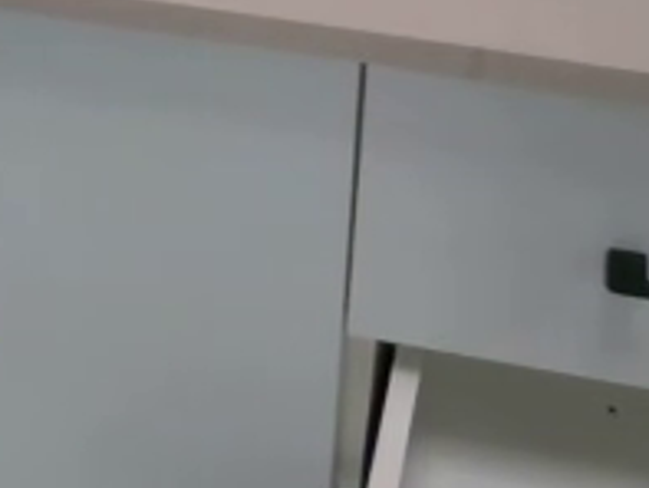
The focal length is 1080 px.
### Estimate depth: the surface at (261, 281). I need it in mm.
About 598 millimetres.

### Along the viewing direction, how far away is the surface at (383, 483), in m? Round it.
About 0.66 metres.

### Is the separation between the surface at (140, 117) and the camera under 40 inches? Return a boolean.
True

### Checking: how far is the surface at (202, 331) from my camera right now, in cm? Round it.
About 65 centimetres.

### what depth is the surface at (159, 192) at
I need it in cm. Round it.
About 57 centimetres.

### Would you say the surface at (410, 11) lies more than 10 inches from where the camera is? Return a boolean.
True

